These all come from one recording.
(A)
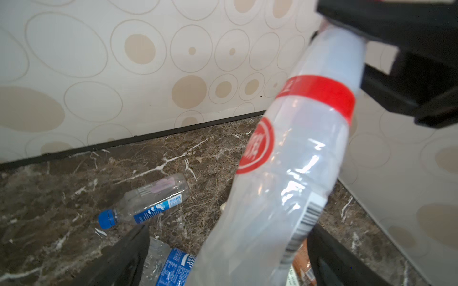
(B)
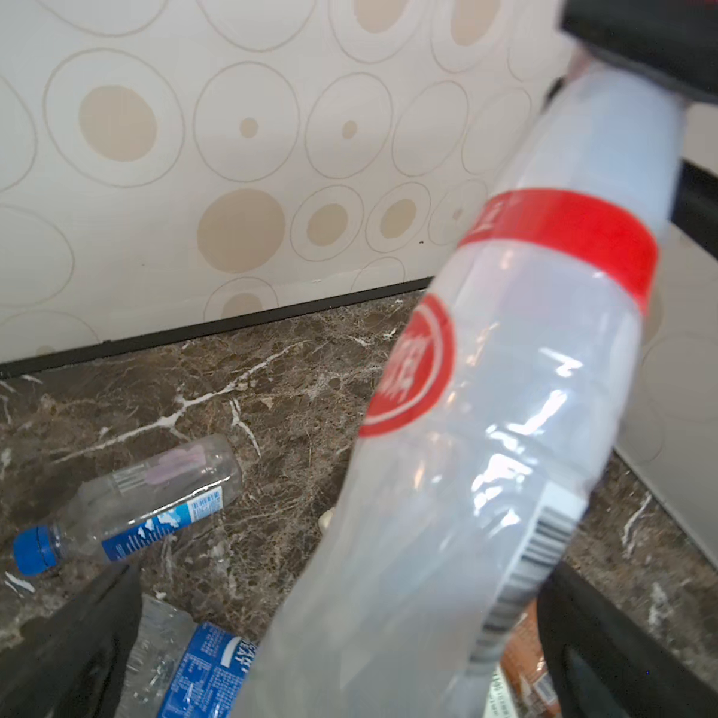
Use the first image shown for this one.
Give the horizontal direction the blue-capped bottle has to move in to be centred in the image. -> Right.
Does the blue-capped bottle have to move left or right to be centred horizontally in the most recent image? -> Right.
